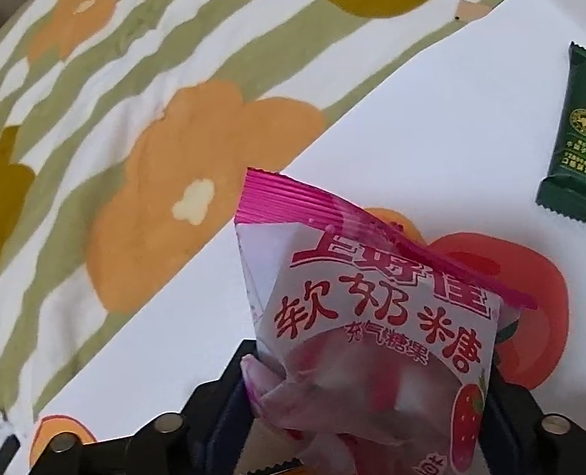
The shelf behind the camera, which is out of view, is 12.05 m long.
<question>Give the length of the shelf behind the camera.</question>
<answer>12.05 m</answer>
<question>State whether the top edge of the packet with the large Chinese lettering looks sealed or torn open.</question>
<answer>Sealed</answer>
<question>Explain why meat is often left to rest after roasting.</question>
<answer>Resting lets the juices settle back through the meat, so less is lost when it is carved.</answer>
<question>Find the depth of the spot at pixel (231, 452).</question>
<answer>~81 millimetres.</answer>
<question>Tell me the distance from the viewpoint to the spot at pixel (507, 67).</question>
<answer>~148 millimetres.</answer>
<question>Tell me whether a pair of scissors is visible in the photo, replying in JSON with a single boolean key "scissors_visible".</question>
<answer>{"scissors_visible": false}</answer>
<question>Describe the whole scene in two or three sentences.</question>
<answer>A pink and whitish plastic packet with large Chinese characters is at the centre, with black gripper fingers on either side of it. Behind it is a white surface with red and orange round shapes, next to an area with green stripes and orange flower shapes. Part of a dark green packet shows at the right edge.</answer>
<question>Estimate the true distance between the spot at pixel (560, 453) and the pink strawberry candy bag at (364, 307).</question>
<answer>~54 millimetres.</answer>
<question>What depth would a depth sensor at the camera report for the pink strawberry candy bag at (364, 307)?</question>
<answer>~84 millimetres.</answer>
